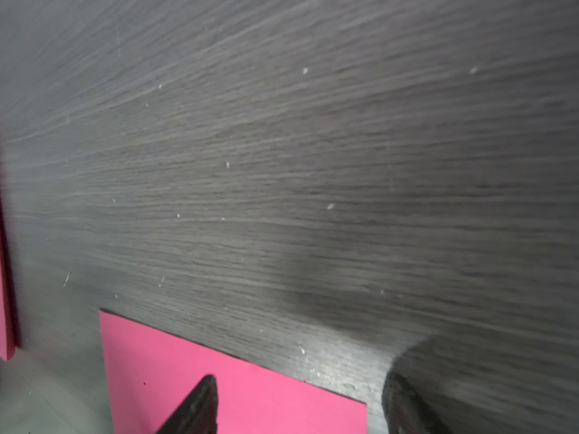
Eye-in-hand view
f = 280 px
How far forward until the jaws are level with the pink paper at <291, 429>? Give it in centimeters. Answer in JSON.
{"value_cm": 1.2}
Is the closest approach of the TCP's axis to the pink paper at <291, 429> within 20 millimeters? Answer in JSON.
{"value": false}
